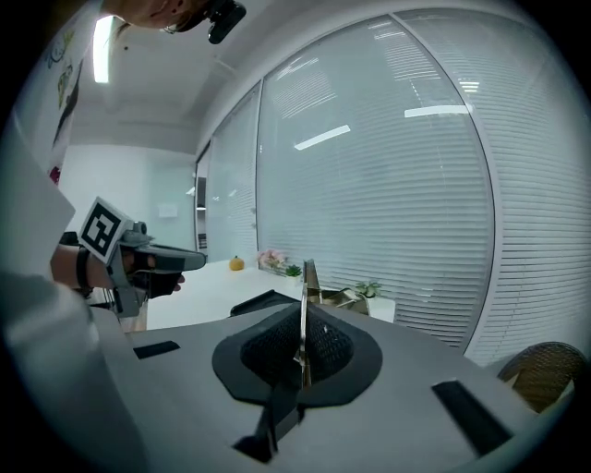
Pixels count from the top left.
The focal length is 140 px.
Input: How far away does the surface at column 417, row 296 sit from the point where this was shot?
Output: ~35 cm
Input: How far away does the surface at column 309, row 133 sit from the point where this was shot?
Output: ~59 cm
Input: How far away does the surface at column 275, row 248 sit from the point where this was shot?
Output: ~77 cm
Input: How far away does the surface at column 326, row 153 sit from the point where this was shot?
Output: ~54 cm
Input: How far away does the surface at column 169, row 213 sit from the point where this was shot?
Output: ~172 cm
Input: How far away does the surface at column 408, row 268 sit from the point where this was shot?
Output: ~37 cm
